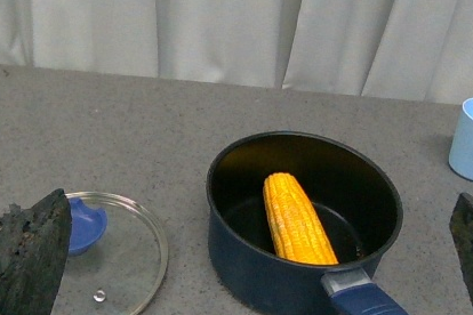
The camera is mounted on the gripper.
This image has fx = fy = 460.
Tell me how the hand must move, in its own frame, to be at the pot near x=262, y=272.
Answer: right by 2.6 centimetres, down by 20.8 centimetres, forward by 16.7 centimetres
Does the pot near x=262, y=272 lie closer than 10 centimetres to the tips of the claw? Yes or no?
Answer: no
